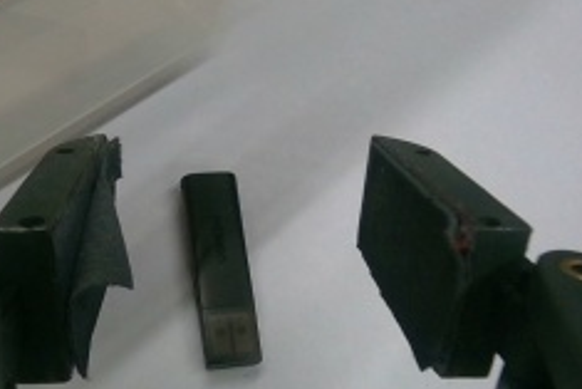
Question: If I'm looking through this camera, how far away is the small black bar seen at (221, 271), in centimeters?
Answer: Around 16 centimeters.

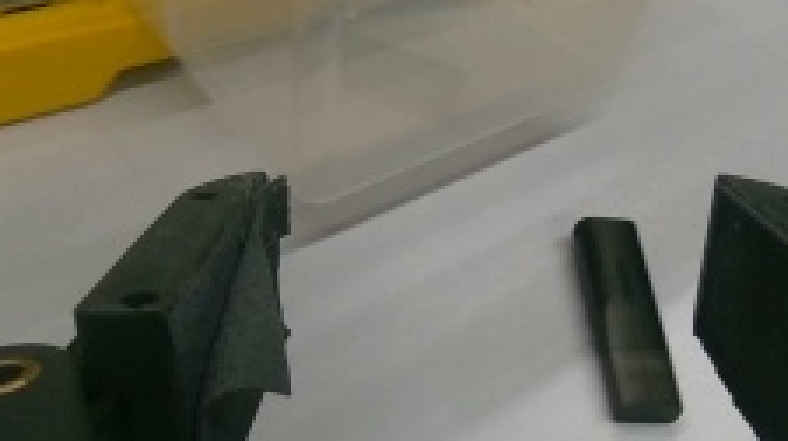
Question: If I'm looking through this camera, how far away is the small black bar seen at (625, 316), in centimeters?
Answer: Around 19 centimeters.

